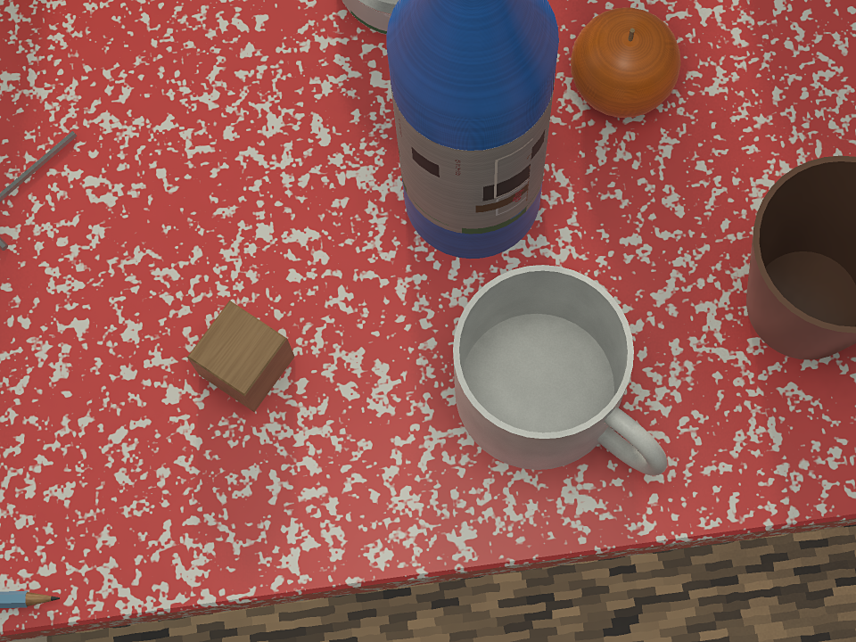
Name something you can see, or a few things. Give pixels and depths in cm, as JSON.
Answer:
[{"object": "block", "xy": [242, 356], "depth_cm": 78.2}]

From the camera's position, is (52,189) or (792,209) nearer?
(792,209)

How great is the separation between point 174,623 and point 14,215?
74.9 centimetres

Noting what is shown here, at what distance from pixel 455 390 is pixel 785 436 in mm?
176

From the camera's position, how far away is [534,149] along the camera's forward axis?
72.3 cm

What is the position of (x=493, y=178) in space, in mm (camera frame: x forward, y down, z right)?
(725, -68, 31)

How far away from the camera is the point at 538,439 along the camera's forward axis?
72.7 centimetres

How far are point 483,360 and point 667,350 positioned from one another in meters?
0.099

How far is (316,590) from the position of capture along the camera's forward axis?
0.784 meters

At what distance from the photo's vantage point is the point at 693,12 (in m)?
0.873

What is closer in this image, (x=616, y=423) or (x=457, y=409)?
(x=616, y=423)

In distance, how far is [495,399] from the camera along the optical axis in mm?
805

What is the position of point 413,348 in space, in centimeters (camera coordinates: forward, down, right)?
(81.9, 1.5, -0.8)

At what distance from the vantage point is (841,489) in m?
0.791

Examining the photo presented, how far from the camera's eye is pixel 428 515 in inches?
31.21

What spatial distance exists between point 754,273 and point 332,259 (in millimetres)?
233

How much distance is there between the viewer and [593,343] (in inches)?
32.00
